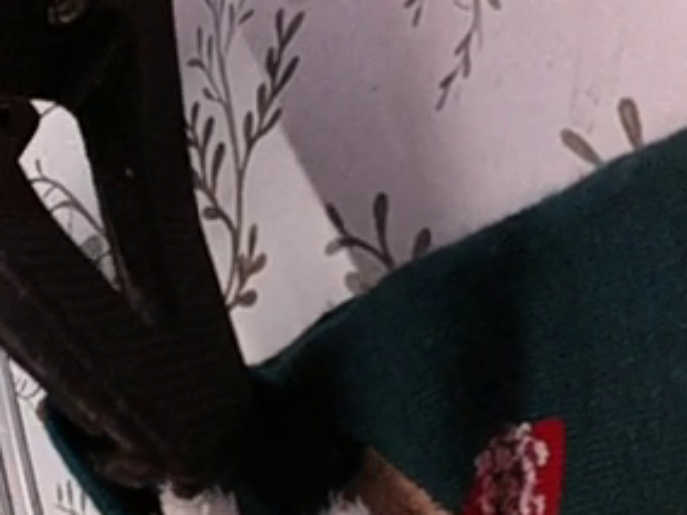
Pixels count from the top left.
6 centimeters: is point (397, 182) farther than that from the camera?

Yep

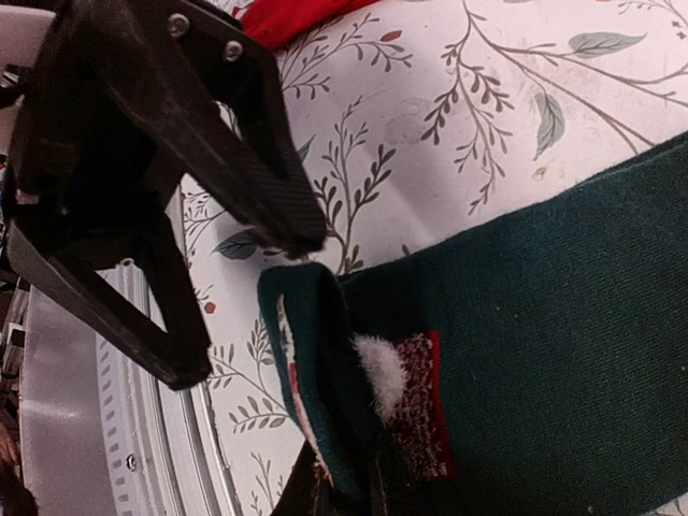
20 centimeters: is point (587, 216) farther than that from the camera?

Nope

